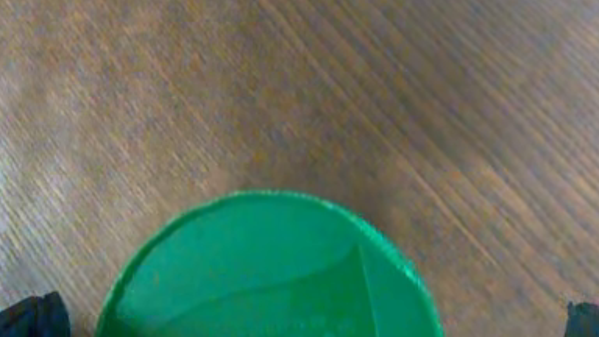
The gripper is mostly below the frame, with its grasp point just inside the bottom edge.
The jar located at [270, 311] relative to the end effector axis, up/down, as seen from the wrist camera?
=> Up: 0.5 centimetres
